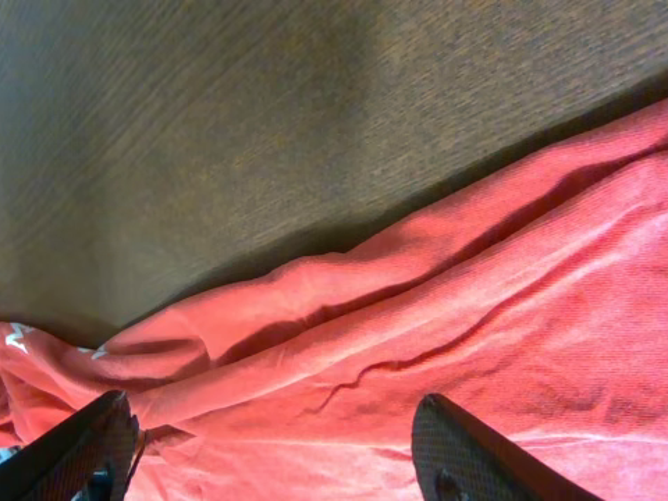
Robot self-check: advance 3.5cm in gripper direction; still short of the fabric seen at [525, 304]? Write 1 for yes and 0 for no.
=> 1
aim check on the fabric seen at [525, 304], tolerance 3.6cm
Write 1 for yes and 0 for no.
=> 0
